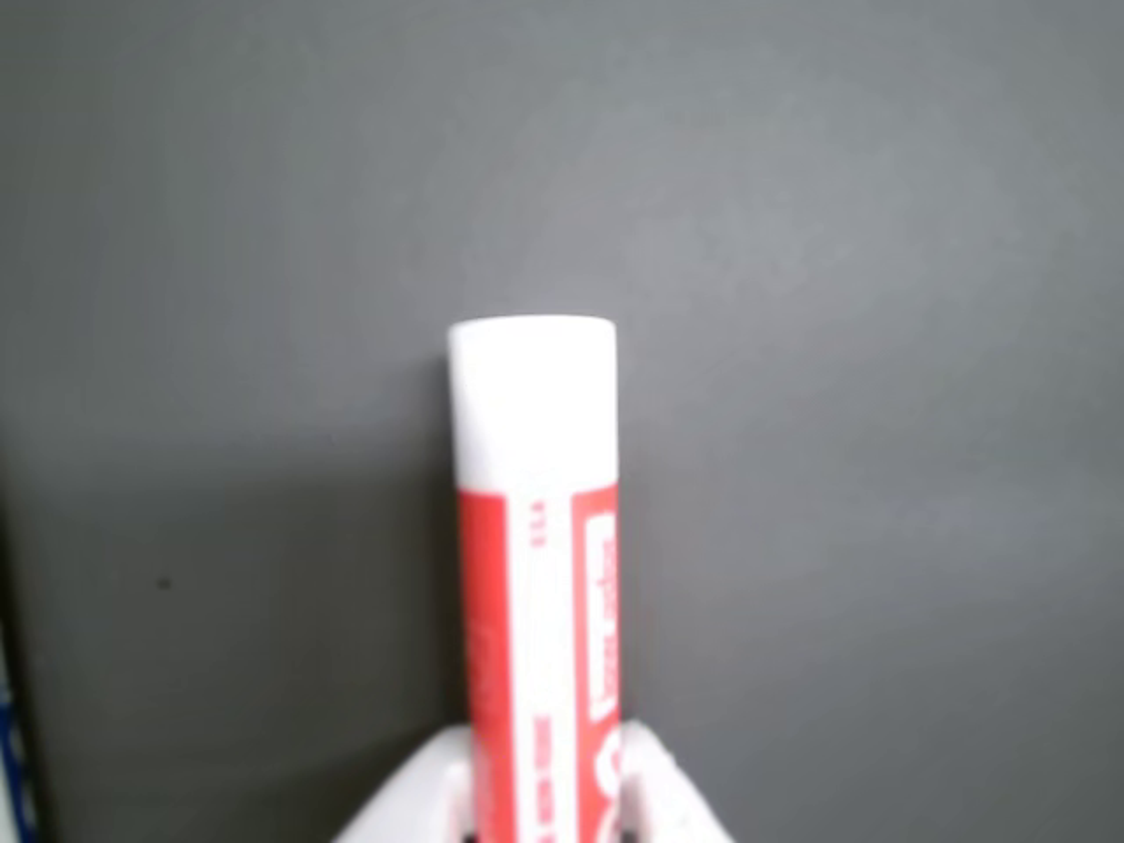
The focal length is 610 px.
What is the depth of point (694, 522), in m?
0.082
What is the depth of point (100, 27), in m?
0.077
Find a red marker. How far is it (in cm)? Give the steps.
Position in the image: (533, 378)
Opposite edges: (464, 581), (617, 578)
Apparent size = sqrt((617 - 464)^2 + (581 - 578)^2) = 153 px
Physical size ≈ 1.6 cm
Depth = focal length * physical size / apparent size = 610 * 1.6 / 153 = 6.4 cm
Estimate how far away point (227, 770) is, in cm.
8.5
